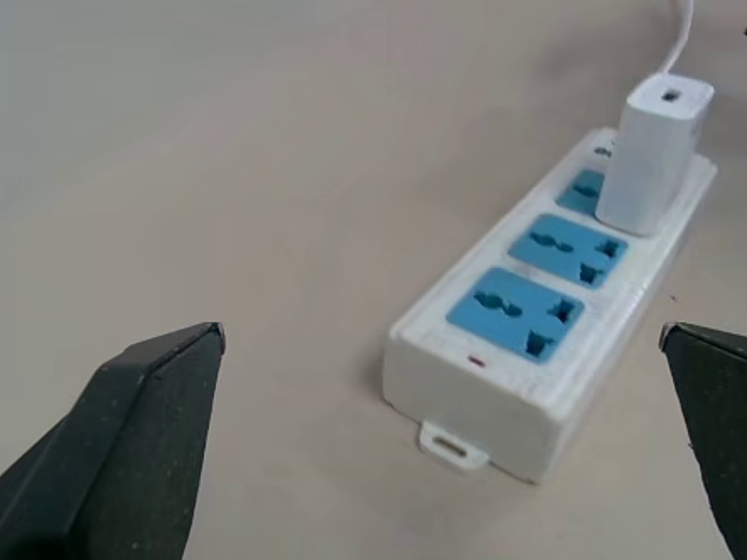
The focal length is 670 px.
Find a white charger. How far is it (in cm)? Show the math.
Pixel: (665, 113)
Edges: (626, 229), (676, 77)
Apparent size = √((676 - 626)² + (229 - 77)²) = 160 px
True size ≈ 5.4 cm
Depth = focal length × true size / apparent size = 670 × 5.4 / 160 = 22.6 cm
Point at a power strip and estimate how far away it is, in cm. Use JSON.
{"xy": [499, 358], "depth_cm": 18.7}
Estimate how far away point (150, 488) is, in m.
0.07
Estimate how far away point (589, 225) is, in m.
0.24
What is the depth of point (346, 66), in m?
0.41
